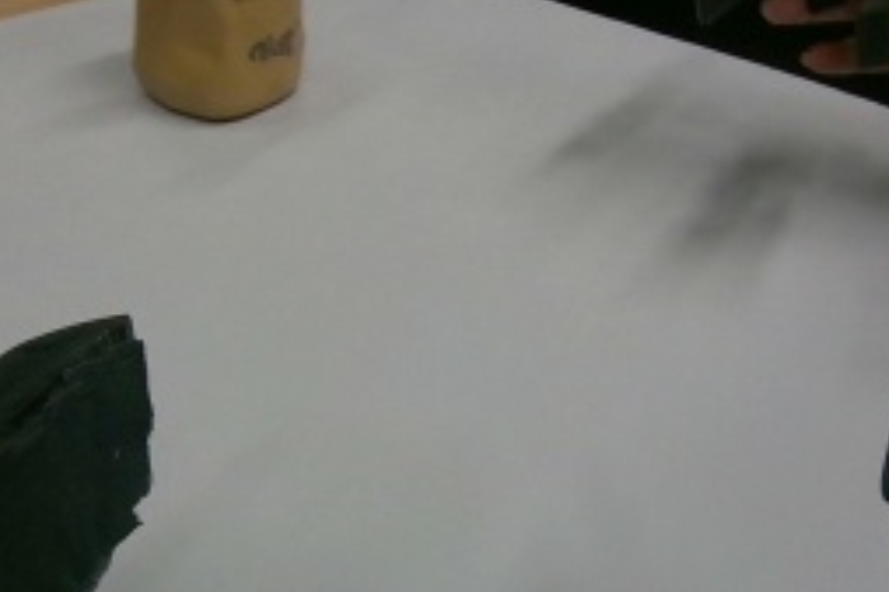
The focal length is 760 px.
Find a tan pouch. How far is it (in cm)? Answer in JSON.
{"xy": [218, 15], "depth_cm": 33.2}
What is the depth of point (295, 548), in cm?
19.4
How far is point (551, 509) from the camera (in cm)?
21.6
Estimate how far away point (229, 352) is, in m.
0.24
